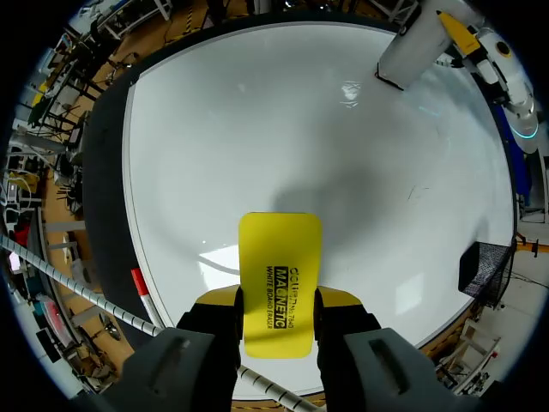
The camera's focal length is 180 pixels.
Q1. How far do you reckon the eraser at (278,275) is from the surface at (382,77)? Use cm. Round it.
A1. 28 cm.

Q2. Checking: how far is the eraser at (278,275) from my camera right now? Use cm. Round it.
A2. 10 cm.

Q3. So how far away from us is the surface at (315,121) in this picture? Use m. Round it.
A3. 0.17 m.

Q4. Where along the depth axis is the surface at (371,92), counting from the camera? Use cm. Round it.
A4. 17 cm.

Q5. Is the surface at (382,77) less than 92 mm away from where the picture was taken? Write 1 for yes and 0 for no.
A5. 0

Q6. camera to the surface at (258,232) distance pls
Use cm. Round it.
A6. 10 cm.

